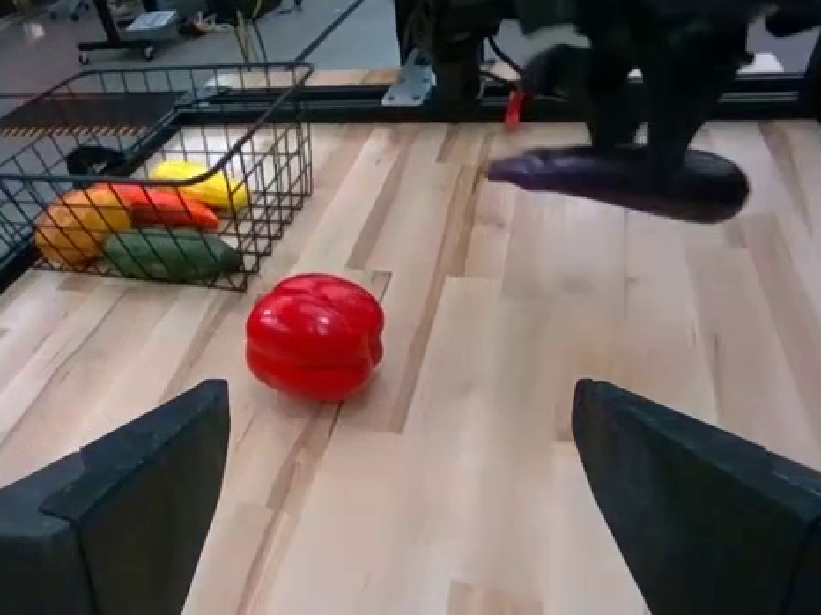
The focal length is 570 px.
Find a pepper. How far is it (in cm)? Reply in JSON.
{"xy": [312, 337], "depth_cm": 34.1}
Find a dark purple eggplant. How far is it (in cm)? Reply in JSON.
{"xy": [629, 180], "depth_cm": 33.7}
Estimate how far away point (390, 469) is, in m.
0.334
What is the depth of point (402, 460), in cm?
33.8
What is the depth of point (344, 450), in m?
0.349
